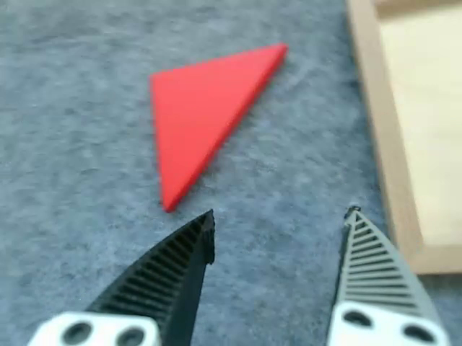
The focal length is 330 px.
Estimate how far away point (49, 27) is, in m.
0.185
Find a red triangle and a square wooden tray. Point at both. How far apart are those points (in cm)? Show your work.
Red triangle: at (201, 100), depth ≈ 15.0 cm
Square wooden tray: at (408, 40), depth ≈ 14.1 cm
Difference in the image plane ≈ 9.3 cm
Depth difference = 15.0 − 14.1 = 0.9 cm
Total distance = √(difference in the image plane² + depth difference²) = √(9.3² + 0.9²) = 9.3 cm
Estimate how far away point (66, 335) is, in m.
0.071
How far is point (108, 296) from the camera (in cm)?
8.4
